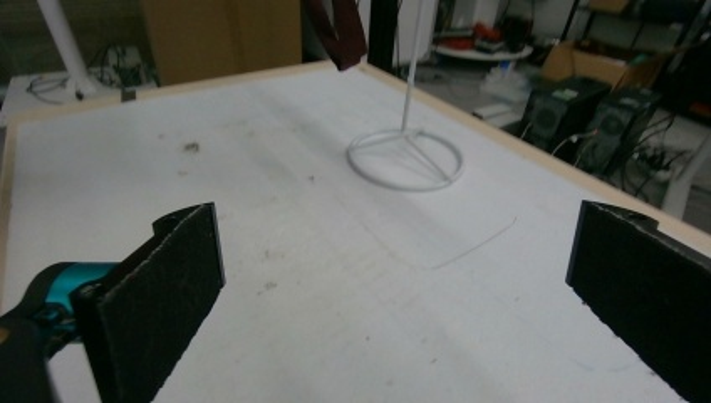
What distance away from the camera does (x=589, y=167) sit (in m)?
1.637

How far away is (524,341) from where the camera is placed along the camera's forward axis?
247 mm

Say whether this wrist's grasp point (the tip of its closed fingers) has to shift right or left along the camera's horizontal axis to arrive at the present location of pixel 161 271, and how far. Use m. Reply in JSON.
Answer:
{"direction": "left", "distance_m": 0.044}

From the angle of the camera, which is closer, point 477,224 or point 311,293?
point 311,293

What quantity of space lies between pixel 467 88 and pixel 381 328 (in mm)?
2528

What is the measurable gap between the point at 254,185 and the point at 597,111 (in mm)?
1657

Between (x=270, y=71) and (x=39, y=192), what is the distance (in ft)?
1.449

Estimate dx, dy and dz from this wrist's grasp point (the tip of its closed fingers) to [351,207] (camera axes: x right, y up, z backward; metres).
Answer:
(-0.013, 0.000, -0.242)

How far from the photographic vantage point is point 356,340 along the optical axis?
24.3cm

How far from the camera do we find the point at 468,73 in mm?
2771

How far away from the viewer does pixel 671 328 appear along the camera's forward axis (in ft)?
0.211

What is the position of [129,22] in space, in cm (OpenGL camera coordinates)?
(-153.2, 121.0, -245.7)

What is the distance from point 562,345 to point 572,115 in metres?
1.512

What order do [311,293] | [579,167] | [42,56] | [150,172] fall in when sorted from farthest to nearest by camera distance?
1. [42,56]
2. [579,167]
3. [150,172]
4. [311,293]

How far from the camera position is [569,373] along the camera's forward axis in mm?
230

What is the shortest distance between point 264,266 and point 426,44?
2.650 metres

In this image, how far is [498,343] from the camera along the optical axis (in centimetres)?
24.5

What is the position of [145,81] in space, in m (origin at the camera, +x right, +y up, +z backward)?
(-1.307, 0.742, -2.251)

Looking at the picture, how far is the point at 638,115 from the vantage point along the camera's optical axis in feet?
4.773

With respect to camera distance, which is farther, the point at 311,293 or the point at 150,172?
the point at 150,172

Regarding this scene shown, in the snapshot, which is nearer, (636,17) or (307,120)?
(307,120)

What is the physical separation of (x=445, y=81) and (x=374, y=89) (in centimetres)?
218.1

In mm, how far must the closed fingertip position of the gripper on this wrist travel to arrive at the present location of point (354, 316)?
164

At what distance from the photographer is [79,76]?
2202 millimetres

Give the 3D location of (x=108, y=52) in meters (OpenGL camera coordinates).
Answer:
(-1.668, 0.998, -2.439)

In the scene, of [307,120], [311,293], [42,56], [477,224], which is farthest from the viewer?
[42,56]

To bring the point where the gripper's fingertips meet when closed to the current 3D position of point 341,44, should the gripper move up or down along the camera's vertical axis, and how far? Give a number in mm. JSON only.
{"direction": "up", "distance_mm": 144}
